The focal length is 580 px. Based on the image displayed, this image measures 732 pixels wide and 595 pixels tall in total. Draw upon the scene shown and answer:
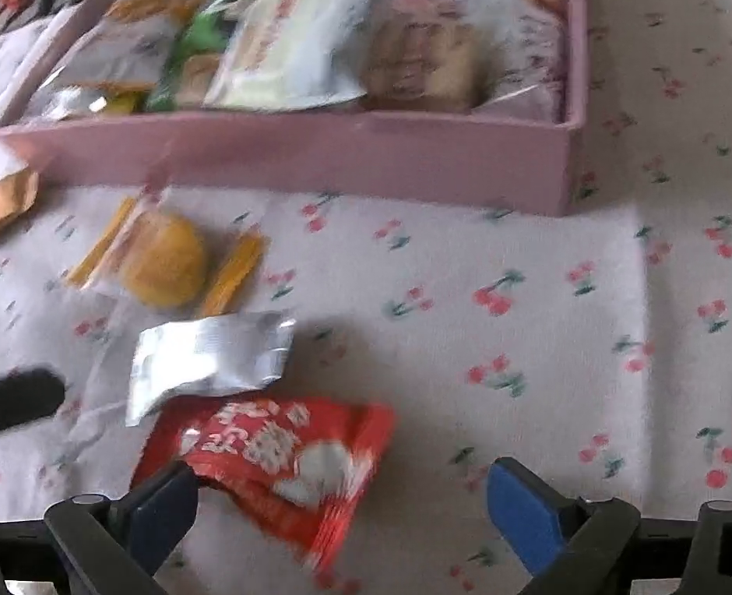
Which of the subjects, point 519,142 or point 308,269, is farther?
point 308,269

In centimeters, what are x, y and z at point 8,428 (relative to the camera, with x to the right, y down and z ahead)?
(-10.7, 3.8, 14.8)

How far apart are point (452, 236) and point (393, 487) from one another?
8.8 cm

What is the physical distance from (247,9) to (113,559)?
0.687 ft

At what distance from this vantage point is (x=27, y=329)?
22.1 centimetres

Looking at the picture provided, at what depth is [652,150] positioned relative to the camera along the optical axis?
199 mm

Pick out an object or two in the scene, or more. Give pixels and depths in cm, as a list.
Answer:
- red snack packet (282,462): 13.3 cm

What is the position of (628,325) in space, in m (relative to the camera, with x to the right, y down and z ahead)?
(0.083, 0.008, 0.170)

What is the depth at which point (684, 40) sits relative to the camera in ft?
0.732

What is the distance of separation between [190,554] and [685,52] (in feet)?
0.935

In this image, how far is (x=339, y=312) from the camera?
0.196 m

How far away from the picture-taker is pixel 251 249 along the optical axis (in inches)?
8.45

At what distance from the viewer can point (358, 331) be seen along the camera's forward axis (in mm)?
191

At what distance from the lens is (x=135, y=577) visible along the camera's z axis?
65 mm

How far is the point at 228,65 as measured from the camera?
7.59 inches

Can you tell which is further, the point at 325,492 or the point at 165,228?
the point at 165,228

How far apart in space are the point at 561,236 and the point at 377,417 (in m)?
0.091

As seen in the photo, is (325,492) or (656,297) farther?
(656,297)
